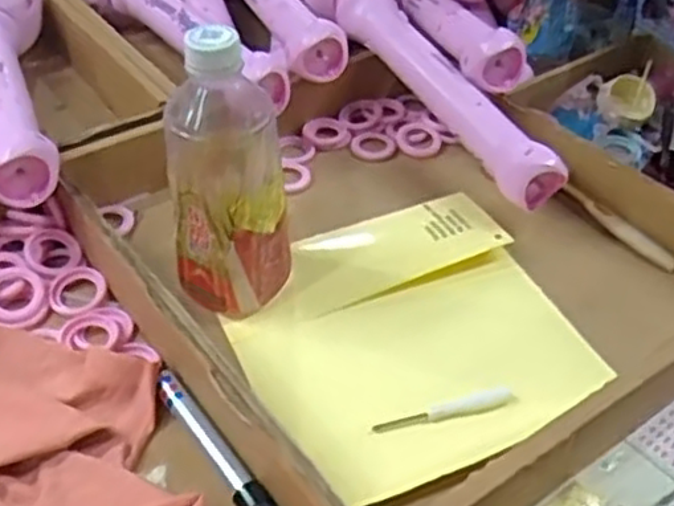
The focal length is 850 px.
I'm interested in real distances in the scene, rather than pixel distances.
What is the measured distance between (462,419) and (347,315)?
0.349ft

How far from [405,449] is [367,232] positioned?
0.587 ft

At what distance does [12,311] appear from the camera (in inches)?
21.24

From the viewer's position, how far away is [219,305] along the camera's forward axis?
0.546 m

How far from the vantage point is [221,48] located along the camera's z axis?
0.449 metres

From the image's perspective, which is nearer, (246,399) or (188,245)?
(246,399)

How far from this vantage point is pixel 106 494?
44.0 centimetres

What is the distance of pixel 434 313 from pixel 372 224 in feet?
0.306

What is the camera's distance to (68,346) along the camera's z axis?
519 millimetres

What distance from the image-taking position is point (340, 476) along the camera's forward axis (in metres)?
0.476

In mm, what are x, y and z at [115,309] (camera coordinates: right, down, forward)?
(-143, 36, 549)

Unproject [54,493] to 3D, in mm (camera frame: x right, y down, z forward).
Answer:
(-144, 123, 439)

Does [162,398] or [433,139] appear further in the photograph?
[433,139]

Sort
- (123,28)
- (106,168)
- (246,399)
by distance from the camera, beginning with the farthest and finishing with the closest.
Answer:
(123,28)
(106,168)
(246,399)

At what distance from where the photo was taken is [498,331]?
55.1cm

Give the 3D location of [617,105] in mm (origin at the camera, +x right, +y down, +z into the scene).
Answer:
(246, -130, 738)

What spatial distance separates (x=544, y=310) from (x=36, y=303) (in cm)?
33.3

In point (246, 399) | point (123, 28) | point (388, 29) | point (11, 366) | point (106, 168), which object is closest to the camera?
point (246, 399)

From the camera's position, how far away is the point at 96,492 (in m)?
0.441

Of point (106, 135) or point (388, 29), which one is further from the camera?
point (388, 29)

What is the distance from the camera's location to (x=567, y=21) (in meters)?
0.723

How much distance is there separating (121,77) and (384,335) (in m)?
0.327

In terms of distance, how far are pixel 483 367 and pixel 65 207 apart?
0.301 m
